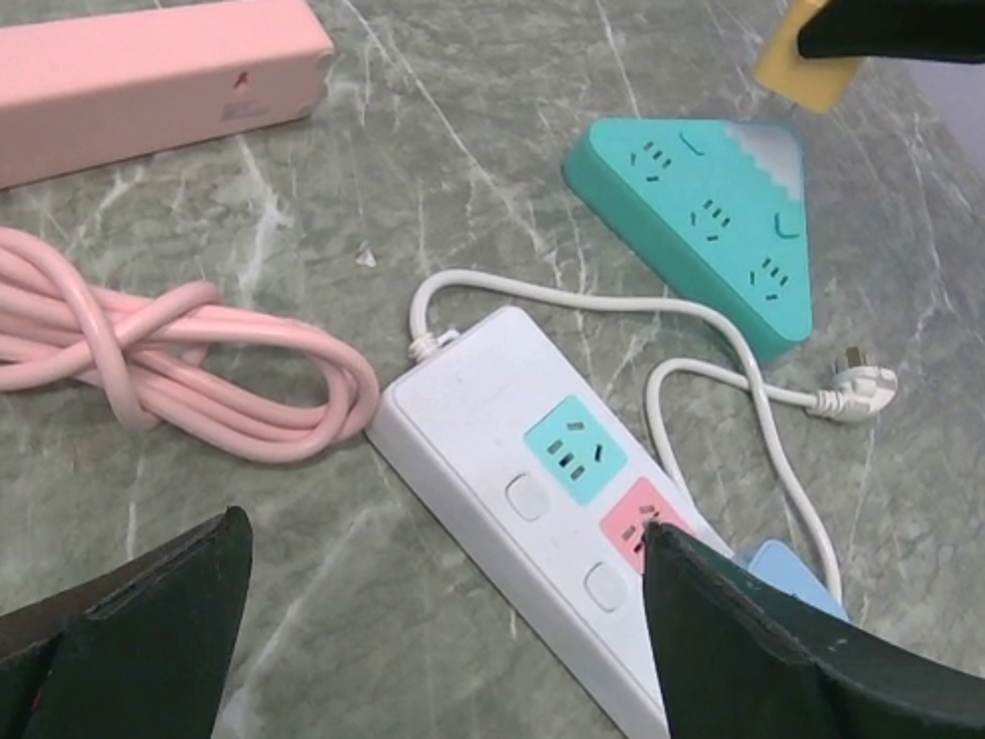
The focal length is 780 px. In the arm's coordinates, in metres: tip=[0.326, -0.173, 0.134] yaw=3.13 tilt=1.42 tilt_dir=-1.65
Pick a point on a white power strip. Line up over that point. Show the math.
White power strip: at (498, 433)
Where the gripper would land: (292, 670)
Offset right in the picture ≈ 0.056 m
Offset up in the picture ≈ 0.084 m
Picture right, in the arm's axes = (cos(yaw), sin(yaw)) = (cos(3.13), sin(3.13)) = (-1.000, 0.012)
Picture up, in the arm's axes = (-sin(yaw), cos(yaw)) = (-0.012, -1.000)
Move = offset right × picture right + offset up × picture up = 0.056 × (-1.000, 0.012) + 0.084 × (-0.012, -1.000) = (-0.057, -0.083) m
New position = tip + move = (0.326, -0.173) + (-0.057, -0.083) = (0.269, -0.256) m
Length of the move = √((-0.057)² + (-0.083)²) = 0.101 m
Lined up before moving (within 0.02 m)? 0.101 ≥ 0.02, so no
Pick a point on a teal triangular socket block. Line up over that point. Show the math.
Teal triangular socket block: at (705, 194)
Where the gripper would land: (292, 670)
Offset right in the picture ≈ 0.168 m
Offset up in the picture ≈ 0.248 m
Picture right, in the arm's axes = (cos(yaw), sin(yaw)) = (cos(3.13), sin(3.13)) = (-1.000, 0.012)
Picture up, in the arm's axes = (-sin(yaw), cos(yaw)) = (-0.012, -1.000)
Move = offset right × picture right + offset up × picture up = 0.168 × (-1.000, 0.012) + 0.248 × (-0.012, -1.000) = (-0.171, -0.246) m
New position = tip + move = (0.326, -0.173) + (-0.171, -0.246) = (0.155, -0.419) m
Length of the move = √((-0.171)² + (-0.246)²) = 0.300 m
Lined up before moving (within 0.02 m)? 0.300 ≥ 0.02, so no
